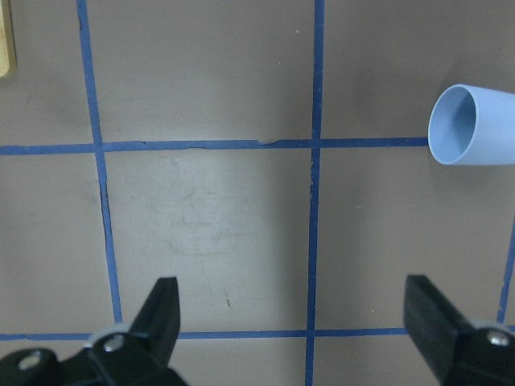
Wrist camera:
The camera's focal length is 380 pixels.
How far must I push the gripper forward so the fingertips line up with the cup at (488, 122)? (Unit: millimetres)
196 mm.
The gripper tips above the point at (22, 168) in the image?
No.
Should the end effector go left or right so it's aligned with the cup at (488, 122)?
Right.
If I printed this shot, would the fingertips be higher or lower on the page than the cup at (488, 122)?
Lower.
